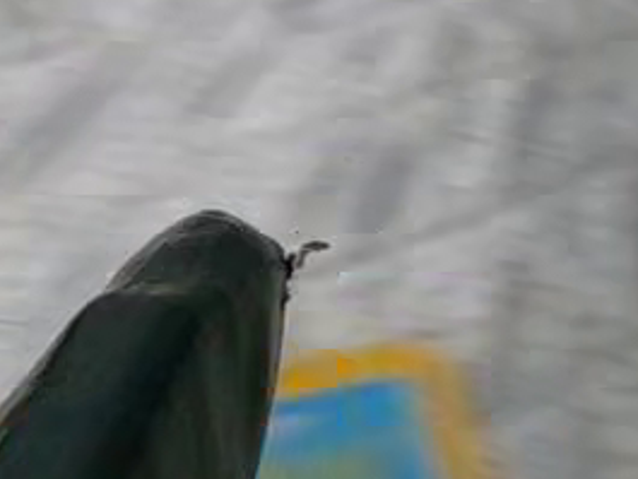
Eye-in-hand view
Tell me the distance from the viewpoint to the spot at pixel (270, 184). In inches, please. Depth: 18.0 in.
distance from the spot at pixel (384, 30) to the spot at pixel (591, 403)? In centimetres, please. Roughly 29.3 cm.
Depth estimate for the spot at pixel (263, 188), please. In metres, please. About 0.454 m.
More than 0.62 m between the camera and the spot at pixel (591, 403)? No.
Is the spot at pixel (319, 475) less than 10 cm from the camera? No.
